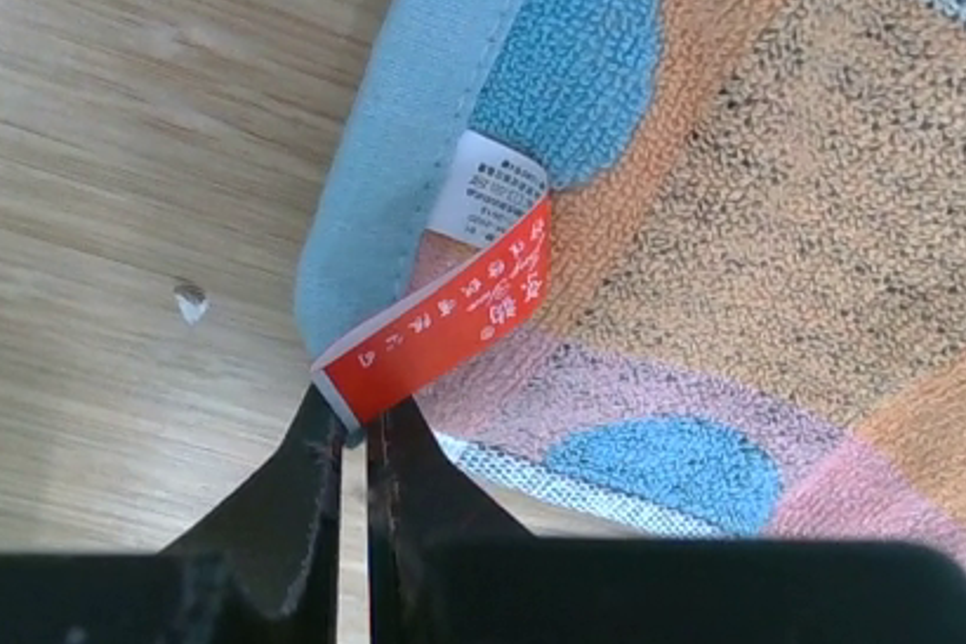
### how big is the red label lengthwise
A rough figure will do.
The estimated length of the red label is 0.04 m.

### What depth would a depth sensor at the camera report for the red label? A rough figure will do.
In camera coordinates, the red label has a depth of 0.13 m.

